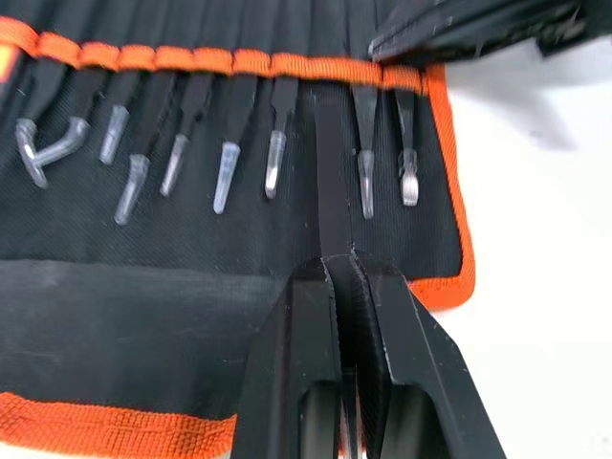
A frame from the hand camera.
distance camera the orange strip located at (240, 64)
A) 156 mm
B) 323 mm
A

distance from the orange strip located at (240, 64) to pixel (20, 303)?
A) 195 mm
B) 119 mm
B

At what distance from the camera does pixel (247, 242) appear?
A) 133 mm
B) 278 mm
C) 581 mm
A

Length of the straight line joining pixel (247, 242) and pixel (212, 141)?
A) 44 mm
B) 90 mm
C) 22 mm
A

How far is pixel (138, 152) from where the picture was taken?
A) 141 mm
B) 352 mm
C) 557 mm
D) 223 mm
A

